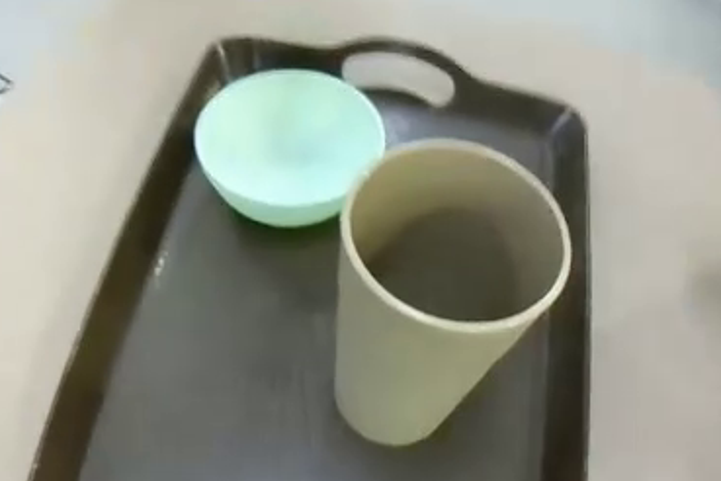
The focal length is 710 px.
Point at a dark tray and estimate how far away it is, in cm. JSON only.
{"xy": [194, 417], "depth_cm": 37.7}
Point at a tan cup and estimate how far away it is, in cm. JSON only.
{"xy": [456, 241], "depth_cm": 32.8}
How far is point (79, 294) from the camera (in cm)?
40.4
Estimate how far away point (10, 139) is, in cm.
45.1
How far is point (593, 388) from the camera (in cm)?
42.6
